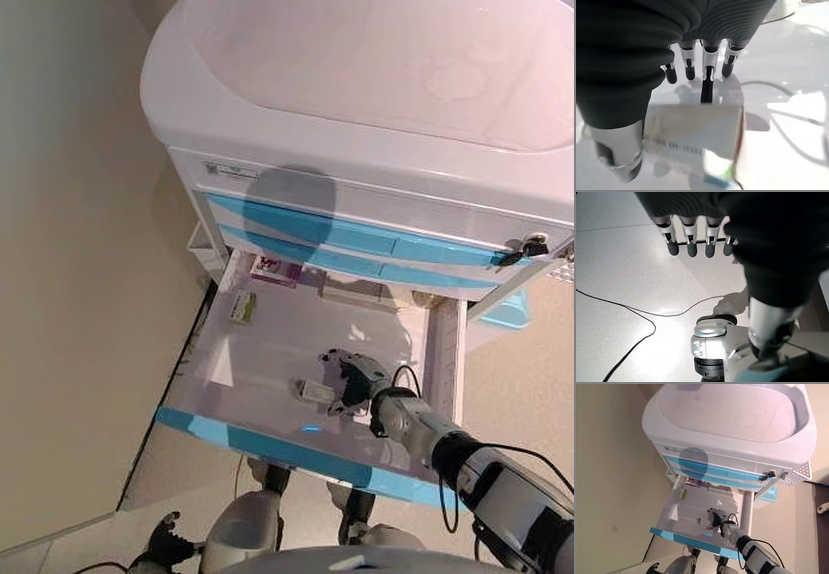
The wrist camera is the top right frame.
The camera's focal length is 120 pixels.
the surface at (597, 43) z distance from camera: 3.9 cm
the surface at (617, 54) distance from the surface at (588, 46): 0.8 cm
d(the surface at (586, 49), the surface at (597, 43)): 0.4 cm
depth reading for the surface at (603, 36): 3.8 cm
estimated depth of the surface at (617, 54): 4.1 cm
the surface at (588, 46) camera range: 3.8 cm
